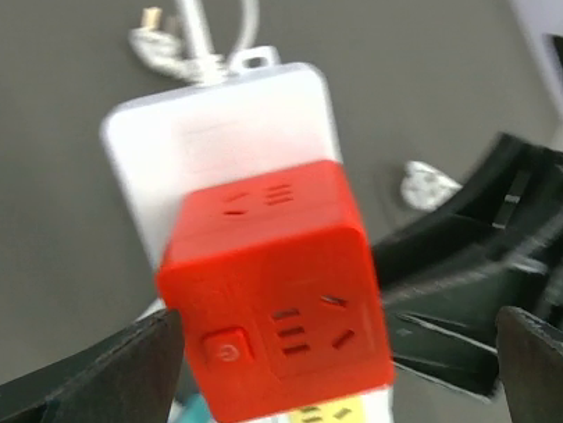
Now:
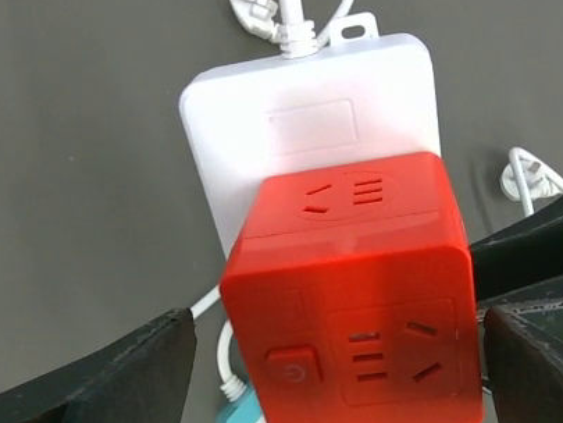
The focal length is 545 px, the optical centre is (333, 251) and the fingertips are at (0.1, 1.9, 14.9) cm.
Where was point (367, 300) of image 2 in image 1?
[285, 281]
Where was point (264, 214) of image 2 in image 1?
[190, 220]
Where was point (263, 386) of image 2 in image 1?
[202, 370]
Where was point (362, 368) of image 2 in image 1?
[286, 342]
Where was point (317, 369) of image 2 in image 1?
[248, 347]
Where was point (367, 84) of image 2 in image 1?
[271, 105]
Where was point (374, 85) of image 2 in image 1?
[278, 104]
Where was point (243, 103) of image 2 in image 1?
[163, 129]
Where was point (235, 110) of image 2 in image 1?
[156, 135]
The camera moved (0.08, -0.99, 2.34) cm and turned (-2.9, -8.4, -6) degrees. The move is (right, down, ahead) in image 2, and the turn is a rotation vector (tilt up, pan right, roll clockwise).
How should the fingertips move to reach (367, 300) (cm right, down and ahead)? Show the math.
Match in image 1: (285, 281)
Lens distortion: small
Without the rotation = (285, 281) rotated by (2.9, 8.4, 6) degrees = (364, 252)
Shift in y = 252 - 300 = -48 px
Pixels from centre = 252 - 251 = 1 px
Depth = (focal length * move down - pixels from centre * move ahead) / shift = (545 * (-0.99) - 1 * 2.34) / (-48) = (-539.55 - 2.34) / (-48) = -541.89 / (-48) = 11.3 cm
Right of the camera = (x - centre x) * depth / focal length = (367 - 333) * 11.3 / 545 = 0.7 cm
Down from the camera = (y - centre y) * depth / focal length = (300 - 251) * 11.3 / 545 = 1.0 cm
From the fingertips = (right, down, depth) - fingertips = (0.7, 1.0, 11.3) - (0.1, 1.9, 14.9) = (0.6, -0.9, -3.6) cm
Between the fingers? no
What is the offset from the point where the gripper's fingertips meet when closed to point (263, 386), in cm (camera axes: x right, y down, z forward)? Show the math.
Match in image 1: (202, 370)
Lens distortion: small
Without the rotation = (202, 370) rotated by (2.9, 8.4, 6) degrees = (275, 329)
Shift in y = 329 - 386 = -57 px
Pixels from centre = 329 - 251 = 78 px
Depth = (focal length * move down - pixels from centre * move ahead) / shift = (545 * (-0.99) - 78 * 2.34) / (-57) = (-539.55 - 182.52) / (-57) = -722.07 / (-57) = 12.7 cm
Right of the camera = (x - centre x) * depth / focal length = (263 - 333) * 12.7 / 545 = -1.6 cm
Down from the camera = (y - centre y) * depth / focal length = (386 - 251) * 12.7 / 545 = 3.1 cm
From the fingertips = (right, down, depth) - fingertips = (-1.6, 3.1, 12.7) - (0.1, 1.9, 14.9) = (-1.7, 1.2, -2.2) cm
Between the fingers? yes
